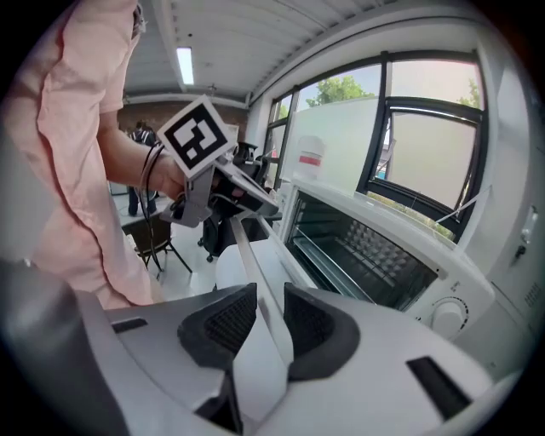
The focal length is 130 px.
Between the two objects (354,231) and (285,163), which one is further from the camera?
(285,163)

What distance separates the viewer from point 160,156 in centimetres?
12.3

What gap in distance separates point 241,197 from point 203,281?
1138mm

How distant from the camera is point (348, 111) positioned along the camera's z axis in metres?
1.071

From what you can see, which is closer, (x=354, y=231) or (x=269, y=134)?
(x=354, y=231)

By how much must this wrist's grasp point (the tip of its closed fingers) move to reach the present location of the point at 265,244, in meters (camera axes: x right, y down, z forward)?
(-0.019, 0.044, 0.393)

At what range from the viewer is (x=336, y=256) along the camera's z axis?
1.239ft

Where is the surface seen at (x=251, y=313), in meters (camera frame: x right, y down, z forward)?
(-0.017, 0.079, 0.094)

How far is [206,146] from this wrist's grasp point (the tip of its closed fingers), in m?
0.141

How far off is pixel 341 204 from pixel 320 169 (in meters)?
1.075

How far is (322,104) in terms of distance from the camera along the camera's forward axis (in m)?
1.367

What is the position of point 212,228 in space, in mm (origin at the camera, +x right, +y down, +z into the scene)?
(-371, 53, 762)

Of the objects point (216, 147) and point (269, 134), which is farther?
point (269, 134)

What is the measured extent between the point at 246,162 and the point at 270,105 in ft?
8.498

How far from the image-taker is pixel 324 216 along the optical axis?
0.403 meters

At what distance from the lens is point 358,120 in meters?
1.001

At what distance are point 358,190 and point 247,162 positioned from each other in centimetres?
107.1

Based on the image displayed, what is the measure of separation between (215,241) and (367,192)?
4.557 ft

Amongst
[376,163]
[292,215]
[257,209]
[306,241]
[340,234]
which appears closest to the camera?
[257,209]

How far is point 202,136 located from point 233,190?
0.247 feet

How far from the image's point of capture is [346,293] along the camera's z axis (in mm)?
232

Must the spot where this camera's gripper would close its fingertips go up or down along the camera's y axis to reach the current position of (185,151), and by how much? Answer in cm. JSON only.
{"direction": "up", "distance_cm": 12.3}

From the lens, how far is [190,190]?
5.11 inches

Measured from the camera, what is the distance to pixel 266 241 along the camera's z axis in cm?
51.9

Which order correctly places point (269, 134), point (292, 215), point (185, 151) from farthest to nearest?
point (269, 134) > point (292, 215) > point (185, 151)

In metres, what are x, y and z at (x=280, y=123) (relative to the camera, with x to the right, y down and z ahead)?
(0.180, -1.980, 2.278)

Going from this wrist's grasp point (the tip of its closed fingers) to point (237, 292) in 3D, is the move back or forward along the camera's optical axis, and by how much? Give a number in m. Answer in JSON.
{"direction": "back", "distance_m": 0.024}
